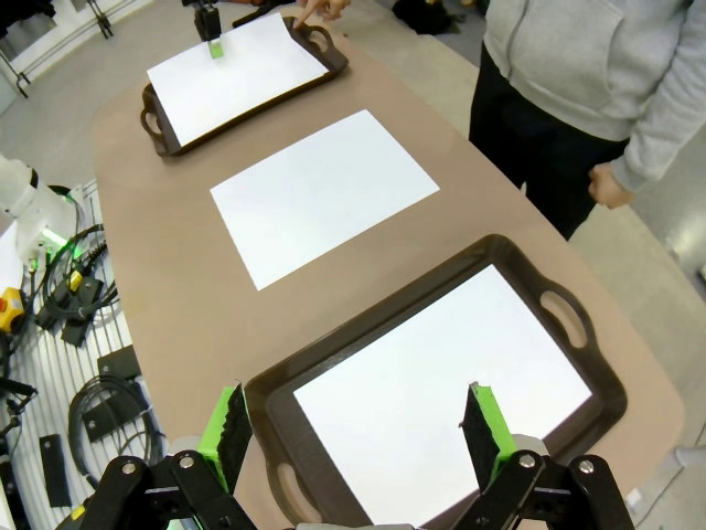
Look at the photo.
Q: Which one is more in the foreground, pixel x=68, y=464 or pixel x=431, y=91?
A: pixel x=68, y=464
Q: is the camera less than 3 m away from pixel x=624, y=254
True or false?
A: true
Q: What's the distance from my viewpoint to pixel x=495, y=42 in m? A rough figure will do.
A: 0.61 m
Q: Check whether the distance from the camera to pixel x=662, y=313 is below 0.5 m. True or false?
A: false
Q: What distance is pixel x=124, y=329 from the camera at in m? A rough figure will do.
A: 0.69 m
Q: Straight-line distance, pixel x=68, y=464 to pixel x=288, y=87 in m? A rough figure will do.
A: 0.85 m
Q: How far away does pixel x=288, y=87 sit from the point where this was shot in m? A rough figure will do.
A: 0.69 m
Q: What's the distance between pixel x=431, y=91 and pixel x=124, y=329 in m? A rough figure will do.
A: 1.85 m
